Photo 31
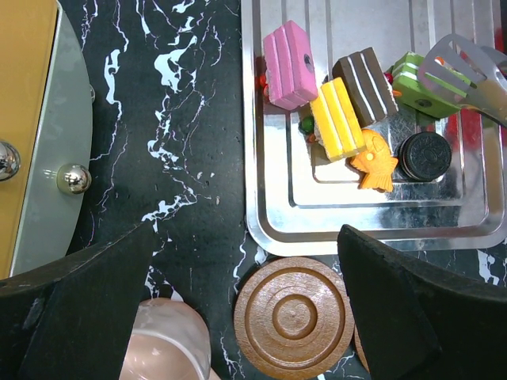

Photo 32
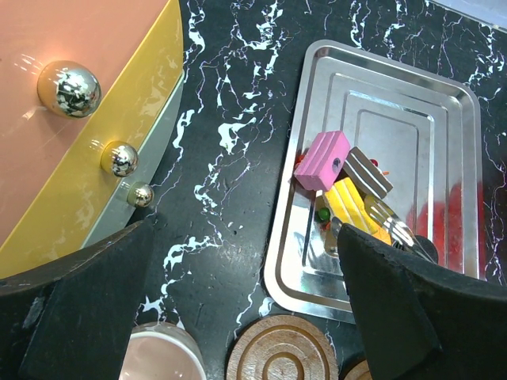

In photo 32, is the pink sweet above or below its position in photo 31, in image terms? below
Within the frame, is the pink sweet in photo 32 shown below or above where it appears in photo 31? below
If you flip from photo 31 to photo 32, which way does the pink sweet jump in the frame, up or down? down
